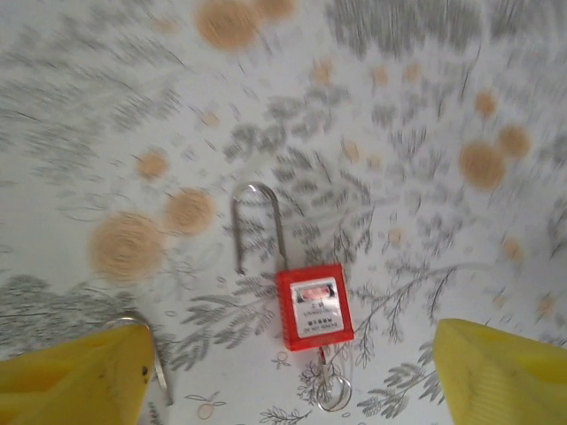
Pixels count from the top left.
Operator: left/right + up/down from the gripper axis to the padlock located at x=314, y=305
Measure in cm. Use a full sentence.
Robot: To center the padlock located at x=314, y=305 on the tool axis, the gripper moves 1.4 cm right and 6.2 cm down.
